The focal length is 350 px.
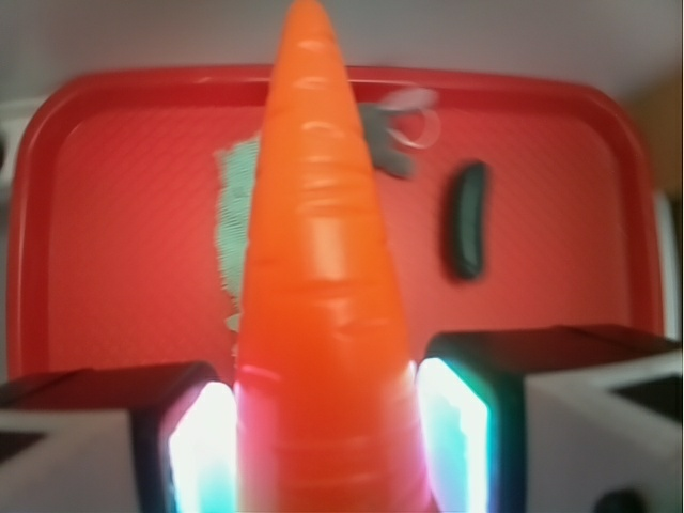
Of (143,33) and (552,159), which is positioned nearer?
(143,33)

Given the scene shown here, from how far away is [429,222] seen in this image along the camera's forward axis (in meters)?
0.218

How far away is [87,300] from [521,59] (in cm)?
30.3

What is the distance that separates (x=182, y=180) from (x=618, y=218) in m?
0.290

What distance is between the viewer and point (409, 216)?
0.218m

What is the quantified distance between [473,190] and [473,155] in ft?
0.121

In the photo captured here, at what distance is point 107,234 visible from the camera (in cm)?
20.6

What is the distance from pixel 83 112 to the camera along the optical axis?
0.208 m

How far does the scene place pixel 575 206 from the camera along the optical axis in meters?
0.227

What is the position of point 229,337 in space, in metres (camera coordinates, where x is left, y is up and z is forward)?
(0.056, -0.044, 0.206)

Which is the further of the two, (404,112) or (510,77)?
(510,77)

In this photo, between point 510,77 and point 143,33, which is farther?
point 510,77

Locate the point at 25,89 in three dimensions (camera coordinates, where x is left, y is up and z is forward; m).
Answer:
(0.199, 0.114, 0.211)

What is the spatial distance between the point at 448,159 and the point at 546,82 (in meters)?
0.089

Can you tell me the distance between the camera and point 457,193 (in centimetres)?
20.2

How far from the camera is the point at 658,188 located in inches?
8.61

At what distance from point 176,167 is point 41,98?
0.113m

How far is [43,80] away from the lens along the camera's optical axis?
208 millimetres

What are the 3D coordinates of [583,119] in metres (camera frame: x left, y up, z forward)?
(-0.180, 0.099, 0.230)

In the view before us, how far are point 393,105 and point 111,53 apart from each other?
0.170 metres

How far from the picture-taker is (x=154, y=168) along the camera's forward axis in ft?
0.691
